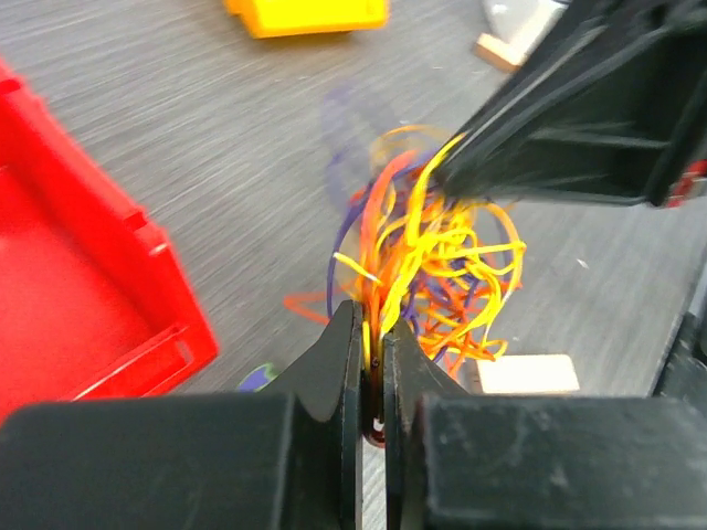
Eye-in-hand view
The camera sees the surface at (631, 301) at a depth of 38.7 centimetres.
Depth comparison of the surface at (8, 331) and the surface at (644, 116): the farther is the surface at (8, 331).
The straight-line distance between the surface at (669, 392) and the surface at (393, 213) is 31.9 centimetres.
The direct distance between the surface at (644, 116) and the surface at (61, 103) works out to 33.5 centimetres.
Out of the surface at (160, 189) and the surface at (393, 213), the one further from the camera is the surface at (160, 189).
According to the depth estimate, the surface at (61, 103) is 31.9 centimetres from the camera.
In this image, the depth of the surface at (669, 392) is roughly 35.0 centimetres.
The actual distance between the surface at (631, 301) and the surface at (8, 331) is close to 43.0 centimetres.
